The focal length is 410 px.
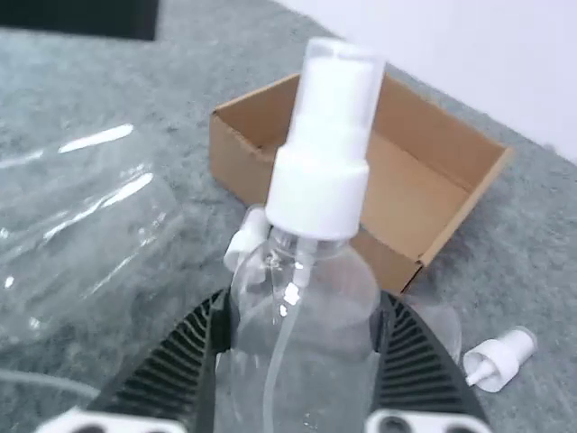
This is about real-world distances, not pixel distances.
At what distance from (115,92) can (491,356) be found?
0.330 meters

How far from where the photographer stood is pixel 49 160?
27.2 centimetres

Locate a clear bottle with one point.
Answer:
(302, 299)

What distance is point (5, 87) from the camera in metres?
0.309

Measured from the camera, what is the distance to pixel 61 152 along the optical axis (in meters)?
0.279

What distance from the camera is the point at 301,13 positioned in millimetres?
513

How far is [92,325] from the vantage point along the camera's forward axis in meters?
0.211

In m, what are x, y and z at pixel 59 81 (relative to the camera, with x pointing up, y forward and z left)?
(0.109, 0.327, 0.191)

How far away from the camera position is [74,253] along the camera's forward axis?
0.768ft

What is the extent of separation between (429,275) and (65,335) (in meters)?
0.220

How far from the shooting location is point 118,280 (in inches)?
9.05

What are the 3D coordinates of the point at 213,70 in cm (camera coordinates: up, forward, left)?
(13.8, 38.4, 7.9)

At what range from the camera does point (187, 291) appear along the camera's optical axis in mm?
234

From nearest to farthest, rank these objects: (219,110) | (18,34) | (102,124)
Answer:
(219,110), (102,124), (18,34)

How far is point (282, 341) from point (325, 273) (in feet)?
0.073

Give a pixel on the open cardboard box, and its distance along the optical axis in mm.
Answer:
[242,149], 252 mm

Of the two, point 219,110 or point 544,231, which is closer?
point 219,110

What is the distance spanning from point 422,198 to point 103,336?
24.4 centimetres

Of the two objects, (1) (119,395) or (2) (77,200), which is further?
(2) (77,200)
